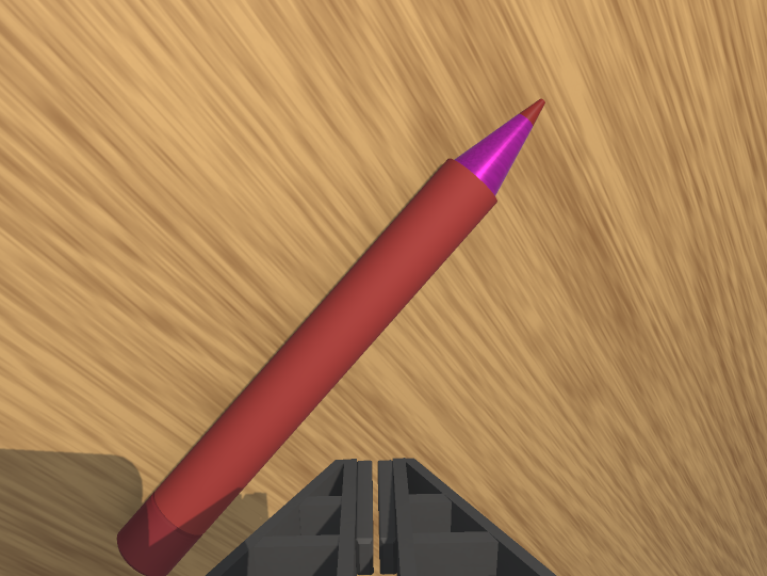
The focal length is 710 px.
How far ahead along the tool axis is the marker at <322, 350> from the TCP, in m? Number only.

0.056

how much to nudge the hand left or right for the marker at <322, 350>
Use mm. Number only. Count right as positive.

-11

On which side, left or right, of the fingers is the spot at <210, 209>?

left

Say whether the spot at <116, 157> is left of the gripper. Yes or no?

Yes

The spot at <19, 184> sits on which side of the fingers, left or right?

left

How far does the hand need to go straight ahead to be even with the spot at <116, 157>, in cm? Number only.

4.9

